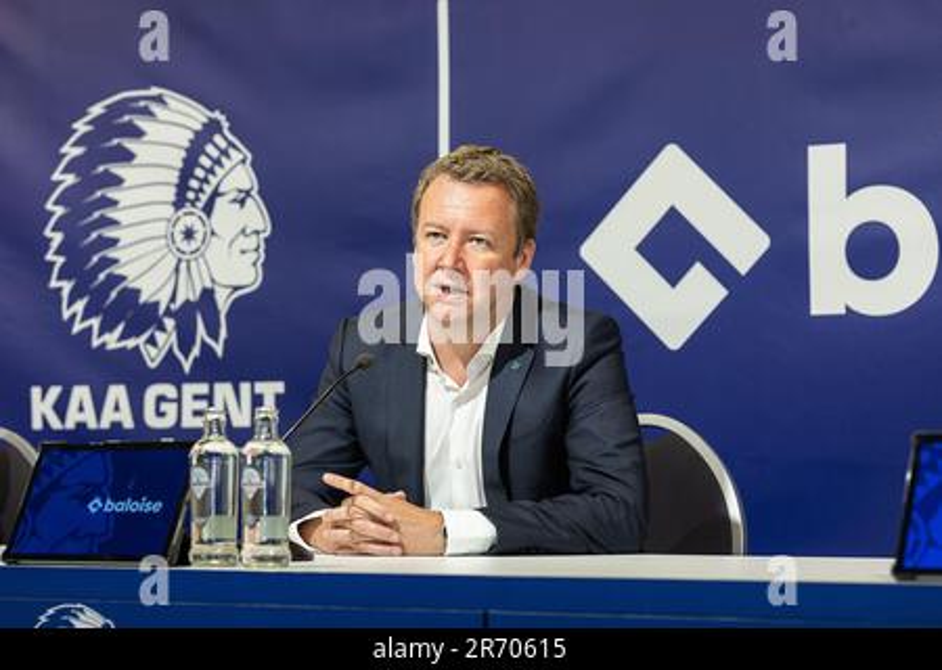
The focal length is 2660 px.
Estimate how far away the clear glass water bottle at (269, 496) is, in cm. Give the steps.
Opposite edges: (266, 407), (266, 567)
Actual span ≈ 17.4 cm
Span in the image = 567 − 407 = 160 px
Depth = focal length × actual span ÷ span in the image = 2660 × 17.4 ÷ 160 = 289.3 cm
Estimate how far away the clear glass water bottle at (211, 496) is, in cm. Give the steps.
Opposite edges: (215, 408), (214, 566)
Actual span ≈ 17.1 cm
Span in the image = √((215 − 214)² + (566 − 408)²) = 158 px
Depth = focal length × actual span ÷ span in the image = 2660 × 17.1 ÷ 158 = 287.9 cm
